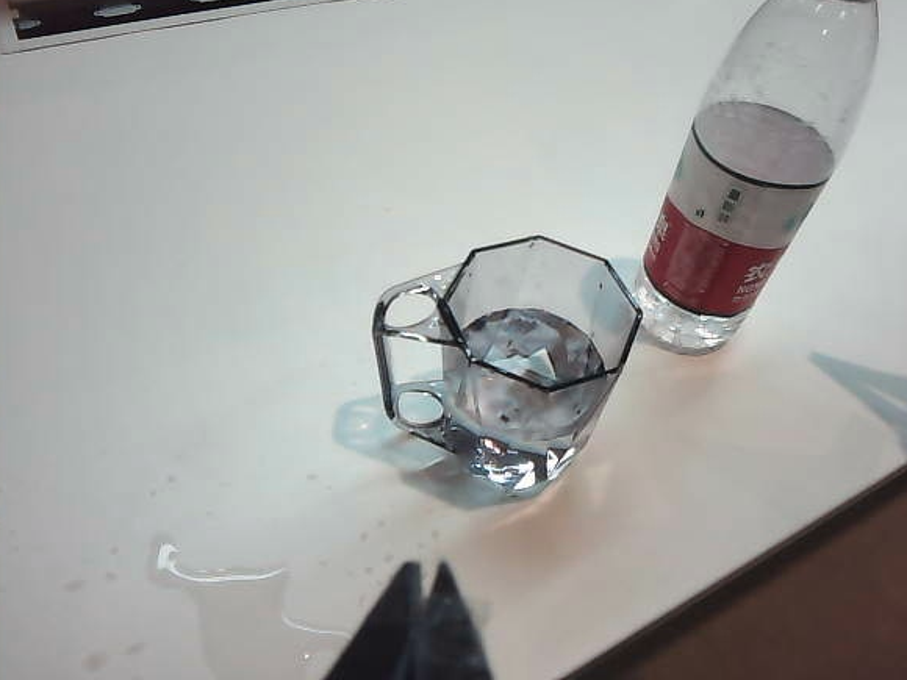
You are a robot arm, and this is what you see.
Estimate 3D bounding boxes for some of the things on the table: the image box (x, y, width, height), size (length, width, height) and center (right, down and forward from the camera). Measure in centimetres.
1. clear glass mug: [372, 236, 269, 258], [10.0, 7.7, 10.0], [2.3, 1.2, 33.1] cm

